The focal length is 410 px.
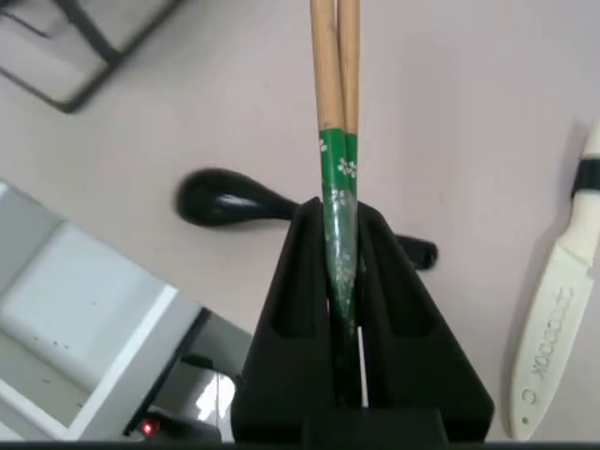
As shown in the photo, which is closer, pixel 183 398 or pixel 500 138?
pixel 500 138

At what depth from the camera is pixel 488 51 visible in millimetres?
306

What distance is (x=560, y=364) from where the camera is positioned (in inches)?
8.75

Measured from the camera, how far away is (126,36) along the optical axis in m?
0.306

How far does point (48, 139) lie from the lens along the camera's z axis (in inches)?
11.25

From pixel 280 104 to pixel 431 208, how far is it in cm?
12.8

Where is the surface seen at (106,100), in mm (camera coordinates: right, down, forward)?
(-140, -90, 295)

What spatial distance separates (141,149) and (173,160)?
0.024 metres

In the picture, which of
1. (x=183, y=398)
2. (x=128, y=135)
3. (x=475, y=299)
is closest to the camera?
(x=475, y=299)

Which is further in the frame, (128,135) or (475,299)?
(128,135)

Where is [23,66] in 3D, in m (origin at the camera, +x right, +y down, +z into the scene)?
(-0.203, -0.116, 0.299)

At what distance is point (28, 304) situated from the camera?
0.667 meters

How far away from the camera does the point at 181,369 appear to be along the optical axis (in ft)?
2.495

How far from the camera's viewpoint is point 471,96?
0.292m

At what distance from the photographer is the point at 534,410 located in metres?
0.218

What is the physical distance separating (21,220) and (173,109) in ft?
1.618

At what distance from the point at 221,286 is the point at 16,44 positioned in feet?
0.809
